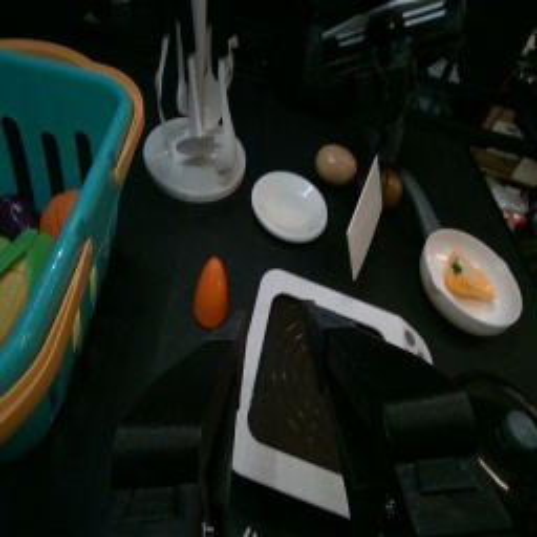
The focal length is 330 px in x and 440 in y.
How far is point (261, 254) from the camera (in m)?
0.365
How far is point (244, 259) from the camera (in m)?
0.358
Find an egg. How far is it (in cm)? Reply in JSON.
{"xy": [336, 164], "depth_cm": 43.9}
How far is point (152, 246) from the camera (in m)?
0.343
